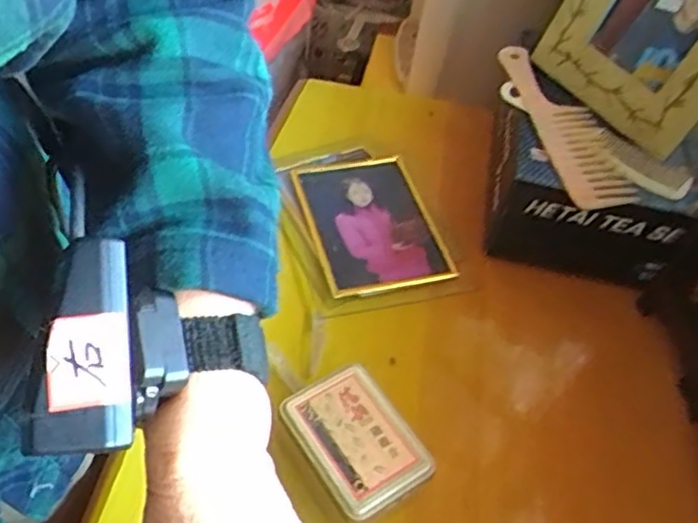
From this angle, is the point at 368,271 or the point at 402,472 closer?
the point at 402,472

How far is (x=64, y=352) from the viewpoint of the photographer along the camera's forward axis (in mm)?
197

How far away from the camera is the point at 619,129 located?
0.673 metres

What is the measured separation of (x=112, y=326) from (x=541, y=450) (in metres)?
0.449

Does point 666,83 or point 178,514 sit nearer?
point 178,514

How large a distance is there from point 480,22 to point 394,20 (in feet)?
0.901

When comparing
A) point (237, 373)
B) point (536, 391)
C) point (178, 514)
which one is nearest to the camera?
point (178, 514)

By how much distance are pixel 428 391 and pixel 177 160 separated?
0.426 metres

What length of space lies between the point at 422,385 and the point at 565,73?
370 millimetres

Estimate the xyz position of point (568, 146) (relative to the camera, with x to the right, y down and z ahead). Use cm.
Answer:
(21.0, -11.1, 64.4)

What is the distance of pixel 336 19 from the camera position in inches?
55.84

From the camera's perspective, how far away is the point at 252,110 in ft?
0.861

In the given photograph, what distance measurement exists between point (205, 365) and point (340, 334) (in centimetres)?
41.4

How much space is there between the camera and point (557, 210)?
63.4 cm

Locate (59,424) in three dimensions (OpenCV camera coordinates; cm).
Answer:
(-8.7, 4.9, 19.2)

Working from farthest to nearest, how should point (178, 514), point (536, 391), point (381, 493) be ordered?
point (536, 391)
point (381, 493)
point (178, 514)

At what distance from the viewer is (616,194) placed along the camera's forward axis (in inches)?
23.92

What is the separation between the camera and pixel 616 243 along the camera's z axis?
2.138 ft

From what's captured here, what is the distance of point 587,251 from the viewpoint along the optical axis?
672 millimetres

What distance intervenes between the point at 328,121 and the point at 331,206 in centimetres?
21.3

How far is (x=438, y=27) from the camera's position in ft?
4.003

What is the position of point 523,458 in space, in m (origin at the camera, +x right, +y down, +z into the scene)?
(0.145, 0.165, 0.556)

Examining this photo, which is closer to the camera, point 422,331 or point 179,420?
point 179,420
